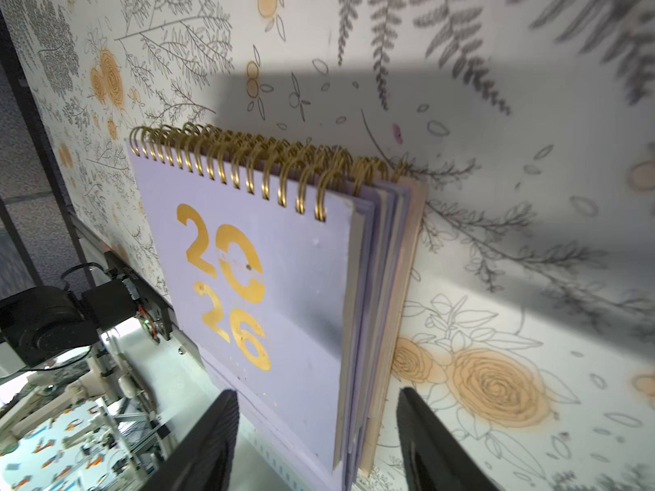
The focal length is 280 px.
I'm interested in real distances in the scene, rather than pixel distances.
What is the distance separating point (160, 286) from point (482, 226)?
0.390 metres

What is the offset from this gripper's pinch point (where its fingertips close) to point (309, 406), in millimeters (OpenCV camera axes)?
(-5, 20, 34)

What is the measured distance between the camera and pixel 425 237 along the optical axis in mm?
123

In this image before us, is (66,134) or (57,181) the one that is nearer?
(66,134)

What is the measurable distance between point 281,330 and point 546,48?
0.127 m

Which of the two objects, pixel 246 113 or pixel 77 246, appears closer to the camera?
pixel 246 113

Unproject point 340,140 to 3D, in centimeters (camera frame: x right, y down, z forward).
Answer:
(0.6, -4.6, 13.1)

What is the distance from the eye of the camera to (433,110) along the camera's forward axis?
0.105 metres

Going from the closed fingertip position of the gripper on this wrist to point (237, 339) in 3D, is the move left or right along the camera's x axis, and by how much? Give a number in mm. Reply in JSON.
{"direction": "left", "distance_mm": 47}

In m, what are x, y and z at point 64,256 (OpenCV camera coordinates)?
(-0.598, 0.024, 0.592)

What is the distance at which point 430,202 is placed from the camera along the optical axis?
117mm

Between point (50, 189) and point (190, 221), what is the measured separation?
0.649m

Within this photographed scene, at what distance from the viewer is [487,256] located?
111 mm

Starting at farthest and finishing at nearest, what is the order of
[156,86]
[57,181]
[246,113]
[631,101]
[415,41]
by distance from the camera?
[57,181], [156,86], [246,113], [415,41], [631,101]

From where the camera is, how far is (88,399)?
1072mm

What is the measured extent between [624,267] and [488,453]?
0.106 m

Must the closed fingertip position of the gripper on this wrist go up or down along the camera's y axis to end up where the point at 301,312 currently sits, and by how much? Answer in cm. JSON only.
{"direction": "up", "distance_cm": 2.7}

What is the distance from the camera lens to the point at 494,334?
120 mm

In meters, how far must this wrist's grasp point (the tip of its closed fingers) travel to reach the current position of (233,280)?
0.066

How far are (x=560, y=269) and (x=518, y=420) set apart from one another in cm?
7.0

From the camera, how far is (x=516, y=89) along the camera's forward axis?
0.090 m

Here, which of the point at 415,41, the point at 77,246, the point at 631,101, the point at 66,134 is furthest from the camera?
the point at 77,246

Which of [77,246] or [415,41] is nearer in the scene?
[415,41]

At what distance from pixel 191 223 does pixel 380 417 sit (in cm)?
16.0

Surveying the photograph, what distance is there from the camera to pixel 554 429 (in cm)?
11.8

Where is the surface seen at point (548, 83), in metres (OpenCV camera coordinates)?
(0.065, -0.045, 0.086)

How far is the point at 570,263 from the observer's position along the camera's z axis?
0.318 feet
